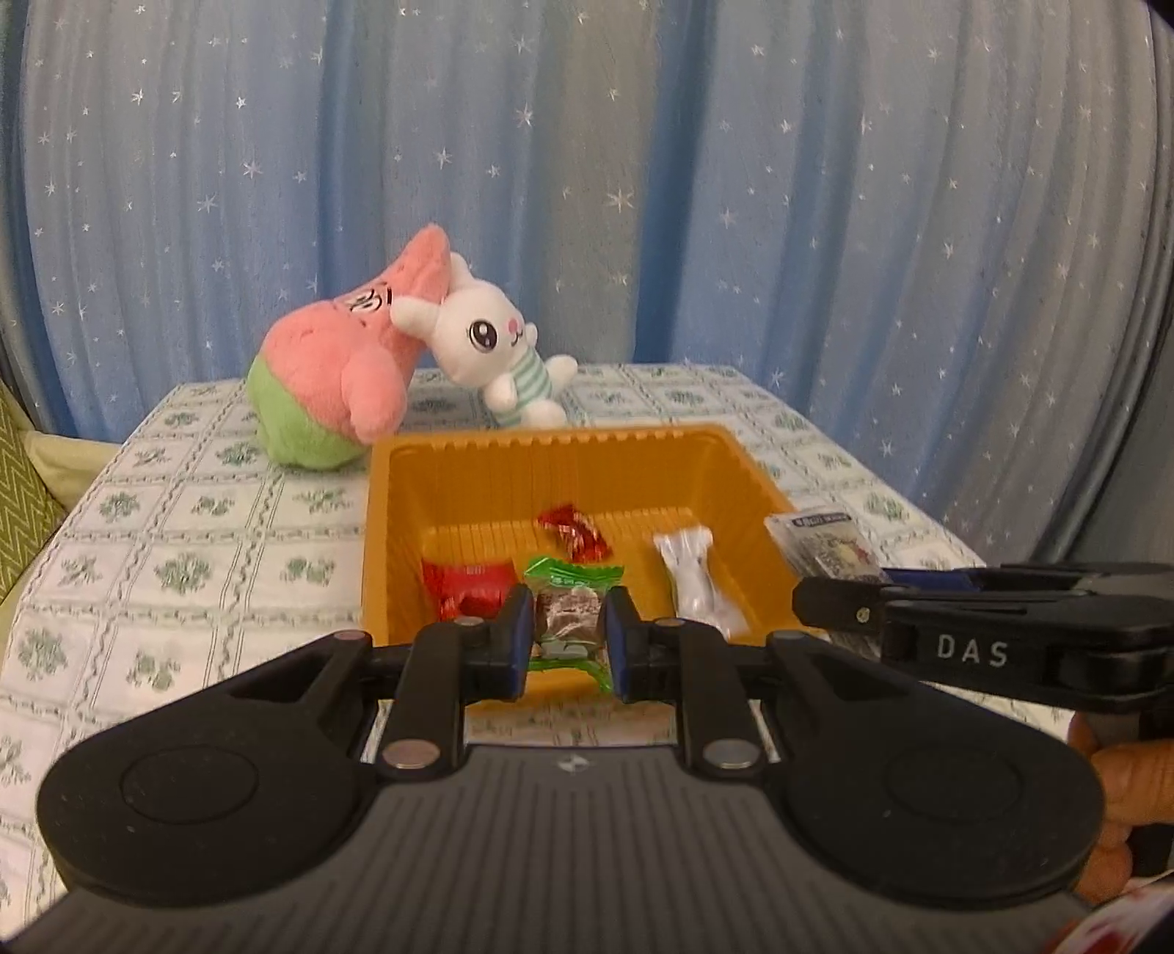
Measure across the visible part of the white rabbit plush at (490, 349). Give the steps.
True size ~ 15.7 cm
Endpoints: (441, 303), (566, 419)
Apparent size = sqrt((566 - 441)**2 + (419 - 303)**2) = 171 px
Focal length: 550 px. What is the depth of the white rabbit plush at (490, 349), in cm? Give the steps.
Depth = focal length * true size / apparent size = 550 * 15.7 / 171 = 50.5 cm
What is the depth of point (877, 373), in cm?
83.4
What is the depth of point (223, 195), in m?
0.64
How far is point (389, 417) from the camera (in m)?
0.39
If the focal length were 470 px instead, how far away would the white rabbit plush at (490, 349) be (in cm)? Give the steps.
Depth = focal length * true size / apparent size = 470 * 15.7 / 171 = 43.2 cm
